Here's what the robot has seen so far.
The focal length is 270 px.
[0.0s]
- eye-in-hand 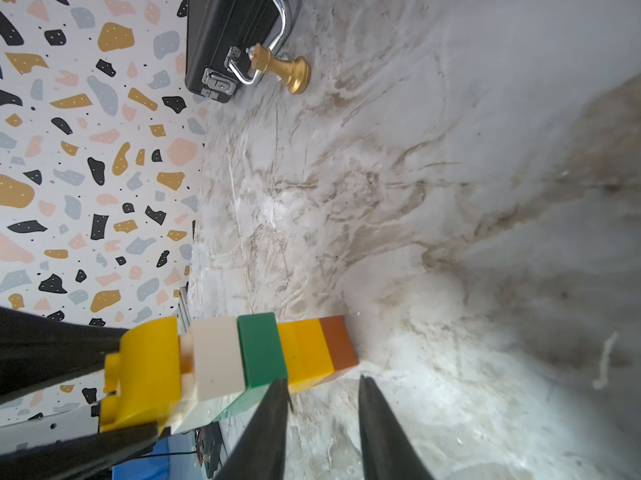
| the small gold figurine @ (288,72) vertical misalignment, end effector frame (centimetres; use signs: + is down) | -10.3 |
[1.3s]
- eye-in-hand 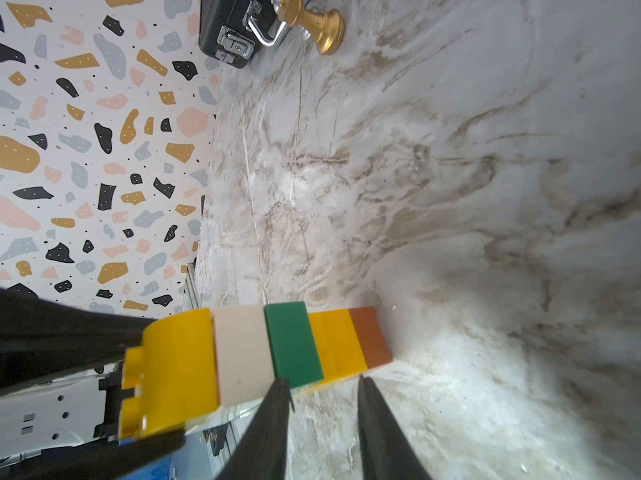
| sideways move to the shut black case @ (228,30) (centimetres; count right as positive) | -11.5 |
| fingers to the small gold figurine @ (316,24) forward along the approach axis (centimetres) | 18.1 |
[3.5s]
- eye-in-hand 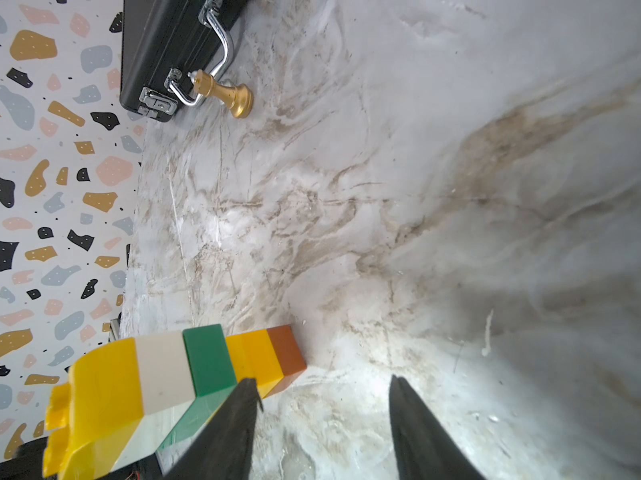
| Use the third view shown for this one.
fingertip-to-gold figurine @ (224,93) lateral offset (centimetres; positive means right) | -9.0 |
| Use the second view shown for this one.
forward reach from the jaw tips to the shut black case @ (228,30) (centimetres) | 32.1 |
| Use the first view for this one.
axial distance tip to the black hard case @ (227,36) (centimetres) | 30.5 |
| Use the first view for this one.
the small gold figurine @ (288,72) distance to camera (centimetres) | 23.0 |
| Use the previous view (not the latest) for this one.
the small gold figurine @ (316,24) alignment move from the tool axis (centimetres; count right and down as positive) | (-0.8, -13.1) |
